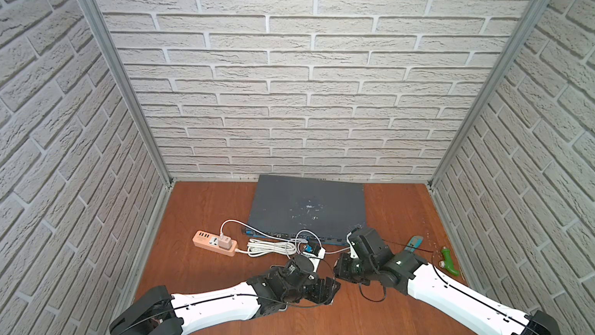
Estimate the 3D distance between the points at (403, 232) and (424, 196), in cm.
23.6
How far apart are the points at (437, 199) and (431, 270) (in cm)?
81.2
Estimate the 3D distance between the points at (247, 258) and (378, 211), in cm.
55.6
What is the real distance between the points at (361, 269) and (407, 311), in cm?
32.3
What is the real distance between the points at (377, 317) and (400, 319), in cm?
7.0
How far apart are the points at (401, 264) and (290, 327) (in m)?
0.43
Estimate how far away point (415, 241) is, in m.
1.03
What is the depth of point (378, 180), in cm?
127.5
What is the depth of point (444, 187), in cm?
121.4
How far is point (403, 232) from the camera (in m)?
1.07
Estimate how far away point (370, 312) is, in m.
0.88
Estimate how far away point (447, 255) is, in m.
0.99
